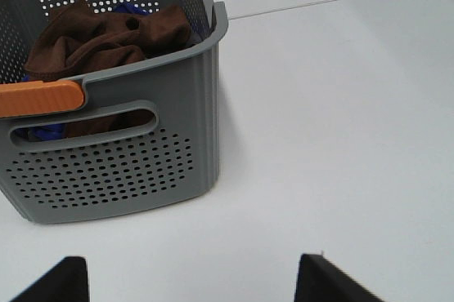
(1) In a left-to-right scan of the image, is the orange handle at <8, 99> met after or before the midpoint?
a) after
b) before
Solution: b
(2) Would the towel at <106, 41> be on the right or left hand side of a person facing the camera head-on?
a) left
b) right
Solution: b
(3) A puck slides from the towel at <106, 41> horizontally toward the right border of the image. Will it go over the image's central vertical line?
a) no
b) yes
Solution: b
